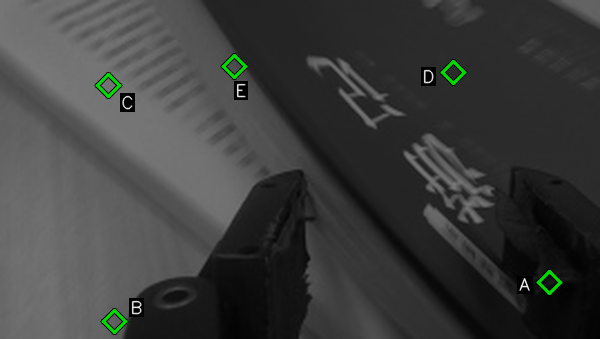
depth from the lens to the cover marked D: 6.5 inches.
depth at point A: 2.7 inches.
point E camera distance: 6.4 inches.
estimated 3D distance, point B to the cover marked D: 5.2 inches.
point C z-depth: 6.8 inches.
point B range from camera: 5.7 inches.
